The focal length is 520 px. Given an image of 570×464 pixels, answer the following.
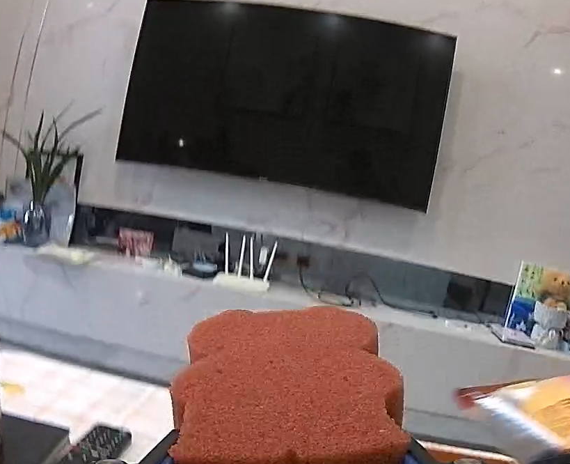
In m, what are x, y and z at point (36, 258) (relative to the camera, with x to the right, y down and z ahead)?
(-0.953, 0.072, 1.854)

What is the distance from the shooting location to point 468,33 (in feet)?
5.98

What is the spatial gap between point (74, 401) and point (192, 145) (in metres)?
1.44

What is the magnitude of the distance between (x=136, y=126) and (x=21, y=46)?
0.79 m

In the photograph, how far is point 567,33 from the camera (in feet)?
5.80

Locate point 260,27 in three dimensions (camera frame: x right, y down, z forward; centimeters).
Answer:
(-8.9, -75.3, 181.8)

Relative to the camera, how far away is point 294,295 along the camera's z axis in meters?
1.82

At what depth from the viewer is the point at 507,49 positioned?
1.81 m

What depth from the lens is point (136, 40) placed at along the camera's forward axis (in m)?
1.98

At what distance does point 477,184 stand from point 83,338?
1.58m

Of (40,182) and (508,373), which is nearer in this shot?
(508,373)

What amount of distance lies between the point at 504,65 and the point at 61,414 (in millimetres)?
1891

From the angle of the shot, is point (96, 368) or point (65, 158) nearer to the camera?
point (96, 368)

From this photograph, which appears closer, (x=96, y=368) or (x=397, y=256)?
(x=96, y=368)

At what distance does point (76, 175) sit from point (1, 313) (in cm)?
64.3

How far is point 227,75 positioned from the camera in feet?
6.06

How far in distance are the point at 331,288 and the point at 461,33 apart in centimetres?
110.9

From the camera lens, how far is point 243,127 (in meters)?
1.86

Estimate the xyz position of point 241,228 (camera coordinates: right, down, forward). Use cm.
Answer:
(-16.5, -1.6, 198.1)

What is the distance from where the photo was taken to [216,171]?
188.7 centimetres

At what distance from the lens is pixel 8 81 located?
2.07m
